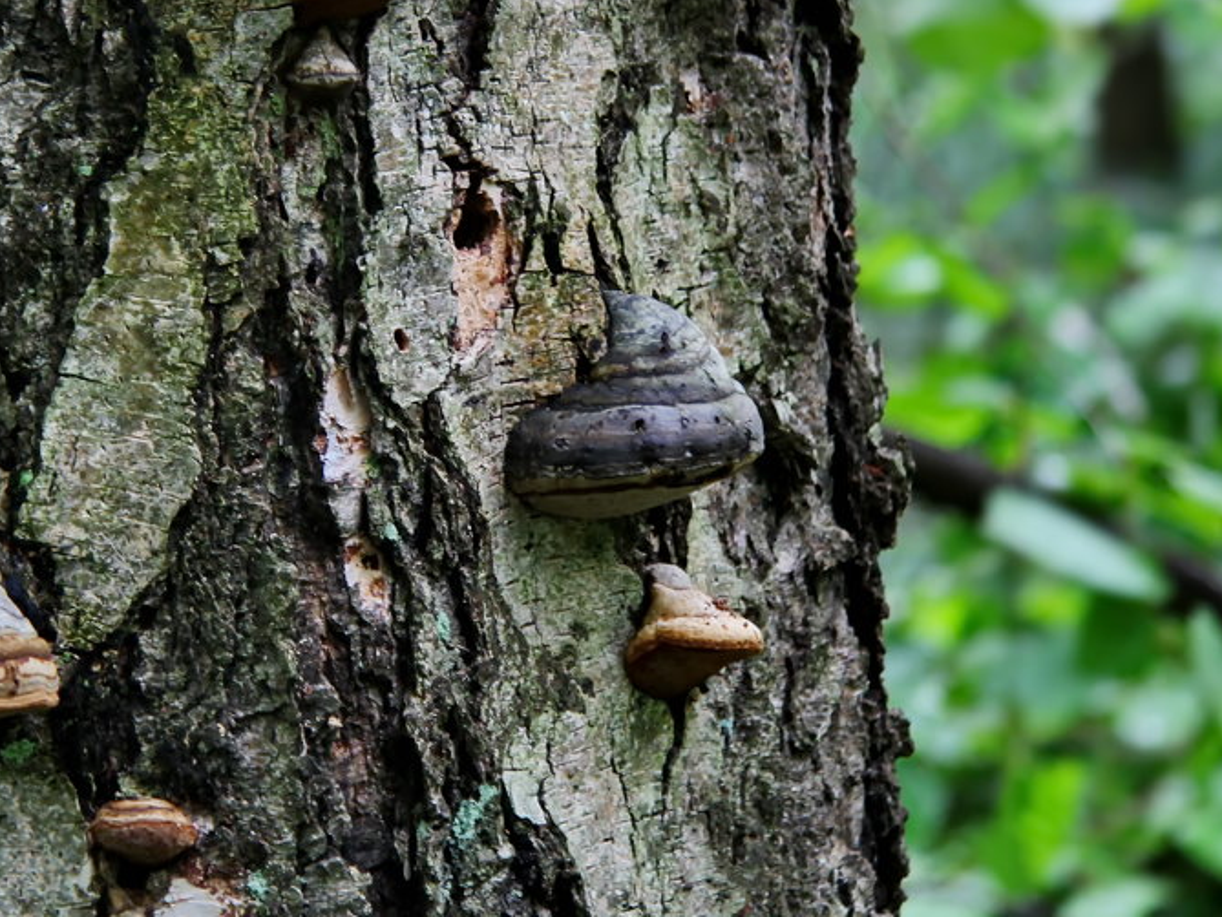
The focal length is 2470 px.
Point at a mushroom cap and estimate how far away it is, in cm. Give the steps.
Pixel: (634, 422)
Opposite edges: (519, 495), (724, 366)
Size in pixels = √((724 - 519)² + (495 - 366)²) = 242 px
Actual size ≈ 7.0 cm
Depth = focal length · actual size / size in pixels = 2470 · 7.0 / 242 = 71.4 cm
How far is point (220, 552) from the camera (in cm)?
70.4
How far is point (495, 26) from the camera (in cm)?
73.7
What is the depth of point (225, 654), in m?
0.702
